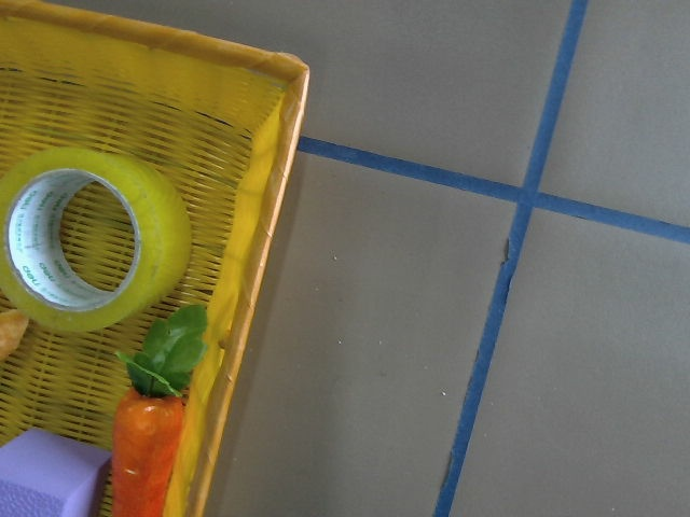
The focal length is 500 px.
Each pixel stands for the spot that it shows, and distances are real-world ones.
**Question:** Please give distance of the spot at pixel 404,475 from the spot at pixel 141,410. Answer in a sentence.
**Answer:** The distance of the spot at pixel 404,475 from the spot at pixel 141,410 is about 17.8cm.

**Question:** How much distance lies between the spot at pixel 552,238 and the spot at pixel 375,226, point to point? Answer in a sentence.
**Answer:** The 3D distance between the spot at pixel 552,238 and the spot at pixel 375,226 comes to 11.7cm.

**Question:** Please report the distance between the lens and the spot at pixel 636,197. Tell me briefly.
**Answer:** The spot at pixel 636,197 sits 32.4cm from the camera.

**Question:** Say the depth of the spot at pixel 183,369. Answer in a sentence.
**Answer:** The spot at pixel 183,369 appears at a camera distance of 31.7cm.

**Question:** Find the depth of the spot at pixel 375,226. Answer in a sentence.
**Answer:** In this image, the depth of the spot at pixel 375,226 is roughly 33.5cm.

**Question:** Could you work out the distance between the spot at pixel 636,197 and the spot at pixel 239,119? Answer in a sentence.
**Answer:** A straight line from the spot at pixel 636,197 to the spot at pixel 239,119 would be 26.2cm long.

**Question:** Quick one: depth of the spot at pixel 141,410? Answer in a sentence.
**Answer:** The image puts the spot at pixel 141,410 at a depth of 30.6cm.

